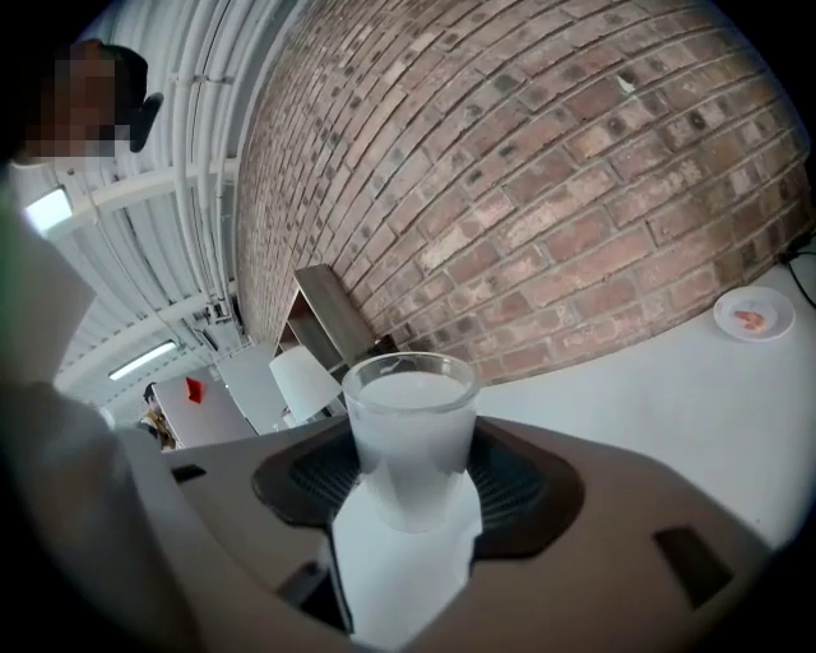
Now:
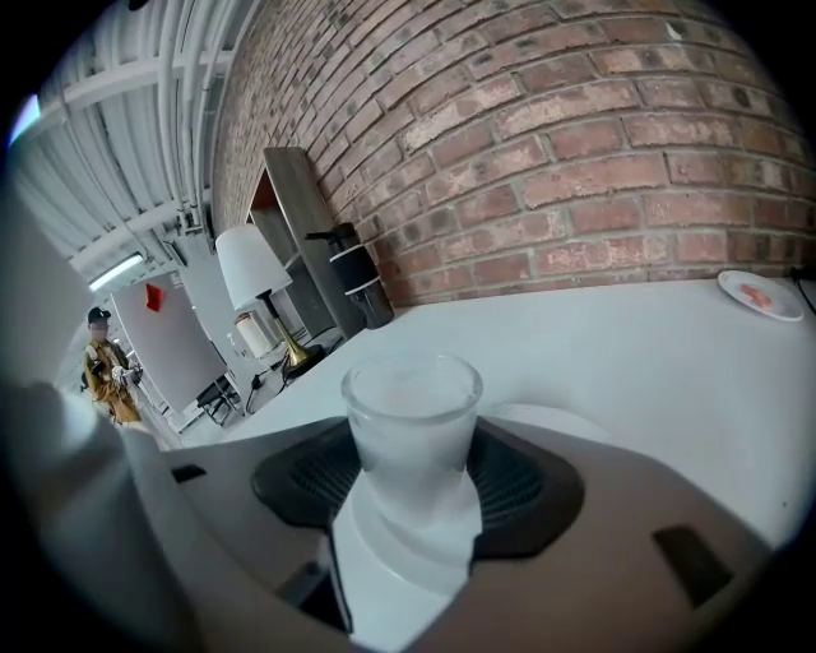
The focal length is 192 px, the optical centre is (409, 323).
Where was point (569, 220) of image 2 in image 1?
[575, 309]
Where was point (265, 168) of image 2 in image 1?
[298, 286]
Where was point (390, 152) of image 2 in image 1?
[411, 272]
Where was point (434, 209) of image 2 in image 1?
[458, 317]
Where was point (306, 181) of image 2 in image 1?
[337, 294]
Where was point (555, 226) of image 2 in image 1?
[564, 317]
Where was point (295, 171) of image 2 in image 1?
[325, 287]
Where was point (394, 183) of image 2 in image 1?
[419, 297]
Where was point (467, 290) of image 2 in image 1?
[499, 376]
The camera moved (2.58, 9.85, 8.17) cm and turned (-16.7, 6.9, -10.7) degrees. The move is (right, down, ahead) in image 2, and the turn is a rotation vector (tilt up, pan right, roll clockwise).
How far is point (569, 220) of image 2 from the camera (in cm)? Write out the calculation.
In image 1: (575, 309)
Lens distortion: too large to triangulate
Depth by eye ≈ 21.9 cm
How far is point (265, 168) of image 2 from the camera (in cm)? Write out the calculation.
In image 1: (298, 286)
Lens distortion: too large to triangulate
Depth by eye ≈ 36.0 cm
